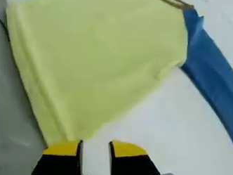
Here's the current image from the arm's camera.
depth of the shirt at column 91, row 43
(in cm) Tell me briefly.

I'd estimate 24.0 cm.

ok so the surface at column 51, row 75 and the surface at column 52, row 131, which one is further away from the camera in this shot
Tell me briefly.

It would be the surface at column 51, row 75.

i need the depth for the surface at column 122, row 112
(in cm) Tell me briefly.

I'd estimate 19.4 cm.

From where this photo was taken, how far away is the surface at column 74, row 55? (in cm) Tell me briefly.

22.7 cm, roughly.

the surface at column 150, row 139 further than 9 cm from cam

Yep

